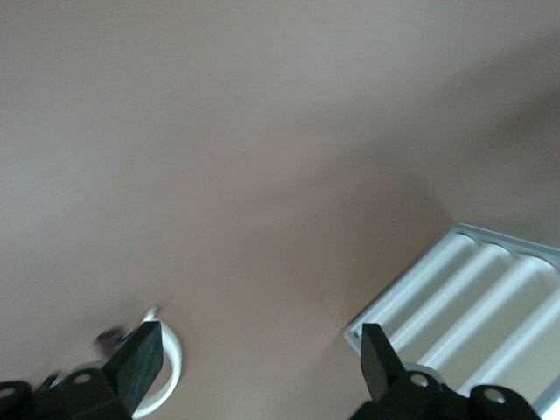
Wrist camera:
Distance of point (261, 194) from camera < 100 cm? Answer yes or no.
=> yes
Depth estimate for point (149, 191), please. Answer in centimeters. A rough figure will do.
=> Maybe 47 cm.
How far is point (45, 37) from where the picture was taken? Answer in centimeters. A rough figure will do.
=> It's about 41 cm away.
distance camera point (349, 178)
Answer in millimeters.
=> Somewhere near 541 mm.
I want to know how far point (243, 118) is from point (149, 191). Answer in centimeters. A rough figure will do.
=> They're about 17 cm apart.
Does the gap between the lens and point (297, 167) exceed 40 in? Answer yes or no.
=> no
